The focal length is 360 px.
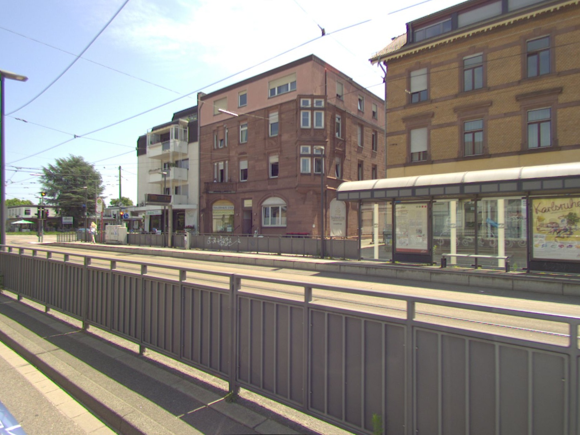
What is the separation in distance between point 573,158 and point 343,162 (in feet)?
52.8

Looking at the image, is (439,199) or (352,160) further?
(352,160)

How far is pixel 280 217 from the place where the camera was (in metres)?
34.4

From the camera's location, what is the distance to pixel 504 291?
9561mm

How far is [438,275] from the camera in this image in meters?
10.5

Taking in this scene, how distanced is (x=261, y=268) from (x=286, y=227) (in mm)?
14894

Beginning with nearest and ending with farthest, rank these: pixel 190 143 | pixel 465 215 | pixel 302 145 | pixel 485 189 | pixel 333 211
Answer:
1. pixel 485 189
2. pixel 465 215
3. pixel 302 145
4. pixel 333 211
5. pixel 190 143

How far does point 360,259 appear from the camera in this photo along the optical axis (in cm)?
1452

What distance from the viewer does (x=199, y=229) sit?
3617 centimetres

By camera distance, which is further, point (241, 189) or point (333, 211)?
point (241, 189)

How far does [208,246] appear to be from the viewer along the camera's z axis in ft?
66.7

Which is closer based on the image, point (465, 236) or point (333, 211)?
point (465, 236)

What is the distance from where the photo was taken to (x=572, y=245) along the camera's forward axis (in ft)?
34.6

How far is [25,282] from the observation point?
6.32 m

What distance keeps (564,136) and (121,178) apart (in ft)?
131

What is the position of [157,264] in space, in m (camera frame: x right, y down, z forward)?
(-6.15, 2.10, 16.49)

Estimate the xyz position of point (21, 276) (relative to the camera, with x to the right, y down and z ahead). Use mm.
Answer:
(-4758, 1015, 6168)

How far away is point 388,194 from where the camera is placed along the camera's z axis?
12005 mm

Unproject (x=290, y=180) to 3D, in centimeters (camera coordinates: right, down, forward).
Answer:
(-2, -287, 2911)

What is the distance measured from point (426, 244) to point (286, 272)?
509 cm

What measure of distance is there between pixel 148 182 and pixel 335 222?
21.7m

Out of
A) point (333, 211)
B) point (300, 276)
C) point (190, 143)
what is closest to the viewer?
point (300, 276)

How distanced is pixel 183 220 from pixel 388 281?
98.1 feet
